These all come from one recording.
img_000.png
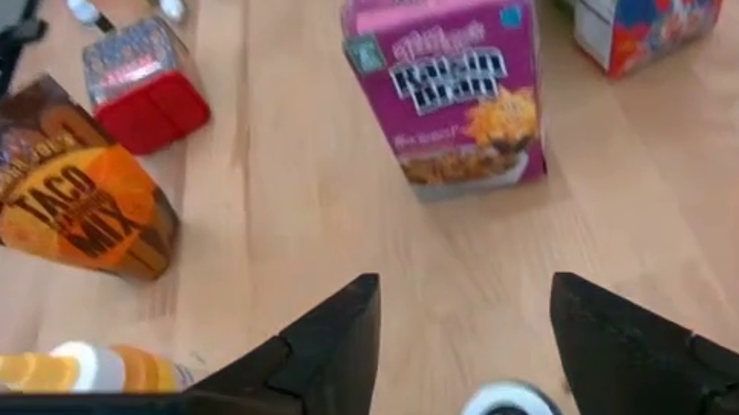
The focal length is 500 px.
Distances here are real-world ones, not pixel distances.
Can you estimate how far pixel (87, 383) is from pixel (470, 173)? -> Somewhere around 18.7 cm.
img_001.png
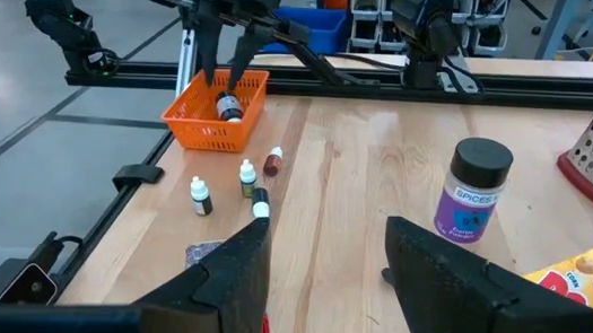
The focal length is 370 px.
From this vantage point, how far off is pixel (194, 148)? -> The depth is 51.3 cm.
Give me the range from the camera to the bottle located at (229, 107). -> 52.8 cm from the camera.
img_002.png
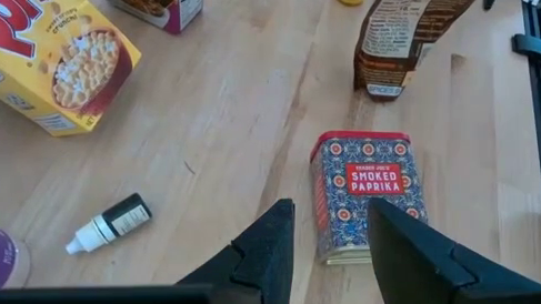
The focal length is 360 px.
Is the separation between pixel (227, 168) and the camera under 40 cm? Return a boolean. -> True
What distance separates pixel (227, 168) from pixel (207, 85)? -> 7.5 cm
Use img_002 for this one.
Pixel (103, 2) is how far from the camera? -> 32.1 cm from the camera.
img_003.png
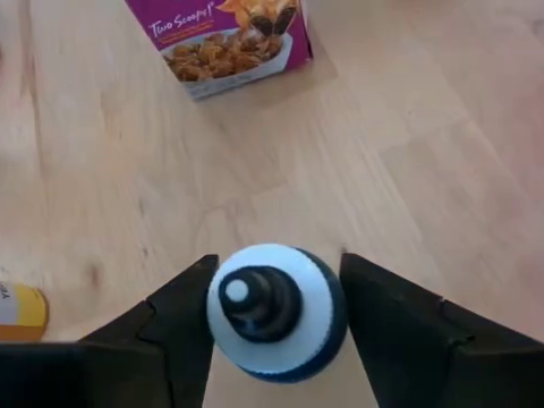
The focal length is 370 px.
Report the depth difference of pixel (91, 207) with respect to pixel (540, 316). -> About 5.5 cm.
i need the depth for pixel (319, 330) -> Close to 8.3 cm.
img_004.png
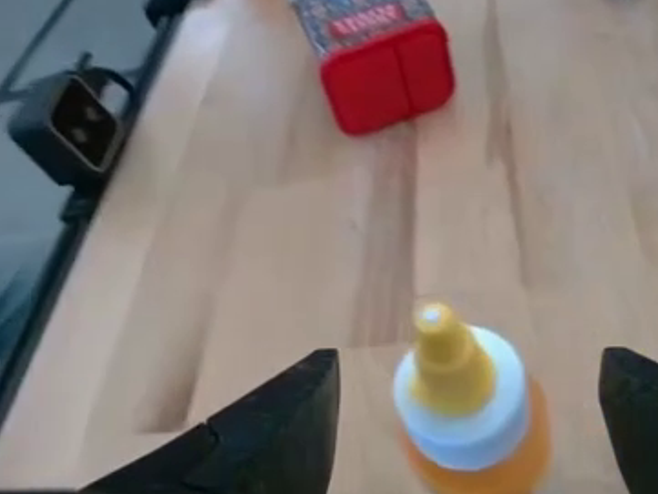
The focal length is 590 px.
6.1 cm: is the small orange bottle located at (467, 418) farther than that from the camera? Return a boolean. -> True
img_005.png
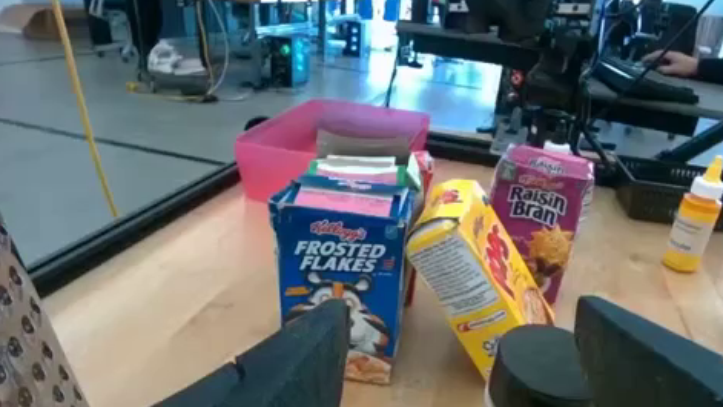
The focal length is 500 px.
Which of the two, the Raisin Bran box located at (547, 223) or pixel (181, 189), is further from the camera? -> Pixel (181, 189) is deeper.
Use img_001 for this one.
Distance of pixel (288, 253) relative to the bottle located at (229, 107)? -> It's about 25.1 cm.
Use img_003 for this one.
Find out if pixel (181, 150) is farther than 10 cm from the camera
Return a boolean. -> True
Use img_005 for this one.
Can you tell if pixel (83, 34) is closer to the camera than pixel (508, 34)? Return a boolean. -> False
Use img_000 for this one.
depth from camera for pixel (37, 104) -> 23.6 cm.
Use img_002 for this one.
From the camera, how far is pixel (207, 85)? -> 29.6 cm, roughly.
